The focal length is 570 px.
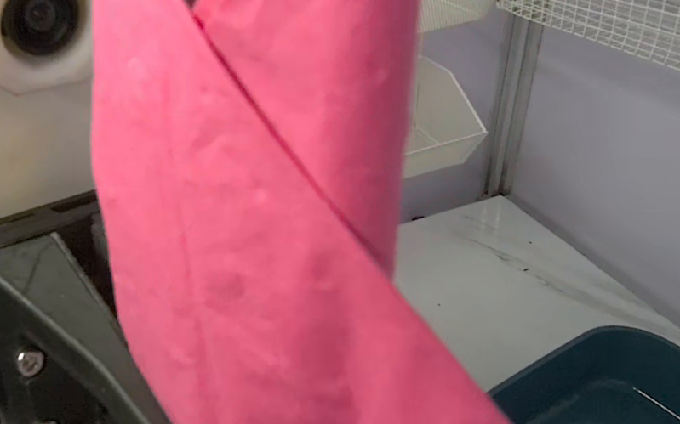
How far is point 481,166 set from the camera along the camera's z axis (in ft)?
3.182

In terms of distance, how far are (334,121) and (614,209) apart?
0.833 metres

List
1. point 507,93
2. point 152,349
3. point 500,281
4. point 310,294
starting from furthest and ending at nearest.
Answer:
point 507,93 > point 500,281 > point 152,349 > point 310,294

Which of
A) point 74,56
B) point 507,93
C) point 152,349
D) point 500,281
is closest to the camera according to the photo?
point 152,349

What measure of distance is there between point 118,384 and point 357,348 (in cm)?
5.9

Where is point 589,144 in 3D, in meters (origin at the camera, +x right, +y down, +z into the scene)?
(0.302, -0.081, 0.846)

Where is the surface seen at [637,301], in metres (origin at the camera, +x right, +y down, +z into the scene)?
(0.329, 0.098, 0.784)

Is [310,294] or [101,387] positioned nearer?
[310,294]

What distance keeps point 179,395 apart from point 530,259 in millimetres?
785

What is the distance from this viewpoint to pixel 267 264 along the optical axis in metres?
0.078

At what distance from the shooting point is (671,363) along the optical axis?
0.633m

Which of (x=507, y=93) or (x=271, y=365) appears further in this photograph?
(x=507, y=93)

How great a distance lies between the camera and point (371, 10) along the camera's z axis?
0.067m

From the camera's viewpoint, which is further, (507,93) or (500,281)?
(507,93)

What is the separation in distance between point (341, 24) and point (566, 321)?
2.422 ft

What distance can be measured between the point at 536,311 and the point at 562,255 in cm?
11.9

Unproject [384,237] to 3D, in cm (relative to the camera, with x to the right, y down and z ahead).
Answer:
(0.5, 0.3, 7.8)

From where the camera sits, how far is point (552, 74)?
34.36 inches

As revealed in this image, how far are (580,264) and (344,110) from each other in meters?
0.817

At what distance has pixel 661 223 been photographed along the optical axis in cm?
78.3

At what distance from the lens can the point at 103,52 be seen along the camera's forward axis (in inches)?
3.39

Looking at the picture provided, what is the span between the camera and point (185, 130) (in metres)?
0.076

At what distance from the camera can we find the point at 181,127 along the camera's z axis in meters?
0.076
